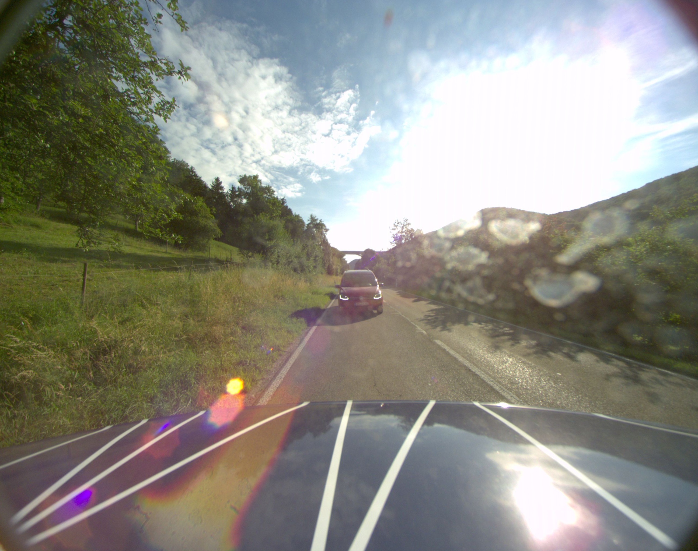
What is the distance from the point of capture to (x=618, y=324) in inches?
331

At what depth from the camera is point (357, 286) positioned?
11881 mm

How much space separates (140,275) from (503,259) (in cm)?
1746

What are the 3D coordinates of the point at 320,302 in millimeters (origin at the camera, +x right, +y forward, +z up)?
(-1657, 13614, -1353)

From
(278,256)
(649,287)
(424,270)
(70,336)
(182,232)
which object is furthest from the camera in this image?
(182,232)

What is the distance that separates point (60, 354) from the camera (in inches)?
142

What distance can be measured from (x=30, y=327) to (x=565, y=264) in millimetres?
15341

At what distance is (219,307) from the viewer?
7764 millimetres

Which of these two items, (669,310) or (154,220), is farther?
(669,310)

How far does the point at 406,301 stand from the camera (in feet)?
47.4

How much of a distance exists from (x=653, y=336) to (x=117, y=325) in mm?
13382

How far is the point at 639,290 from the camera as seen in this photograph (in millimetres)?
7182

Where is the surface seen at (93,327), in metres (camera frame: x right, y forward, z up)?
(-4.95, 4.73, -0.95)

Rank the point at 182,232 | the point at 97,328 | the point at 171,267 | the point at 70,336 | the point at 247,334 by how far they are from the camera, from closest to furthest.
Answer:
the point at 70,336 → the point at 97,328 → the point at 247,334 → the point at 171,267 → the point at 182,232

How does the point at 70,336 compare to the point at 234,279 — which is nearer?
the point at 70,336

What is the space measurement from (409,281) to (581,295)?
93.8 feet

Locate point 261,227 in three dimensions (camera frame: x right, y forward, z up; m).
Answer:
(-7.03, 19.51, 4.01)

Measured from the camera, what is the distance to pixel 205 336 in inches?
219

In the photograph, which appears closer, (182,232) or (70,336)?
(70,336)

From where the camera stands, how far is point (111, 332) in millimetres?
4987

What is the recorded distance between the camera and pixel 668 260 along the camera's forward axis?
8.09m

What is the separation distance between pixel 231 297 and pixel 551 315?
1221cm

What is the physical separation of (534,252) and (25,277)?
1990cm
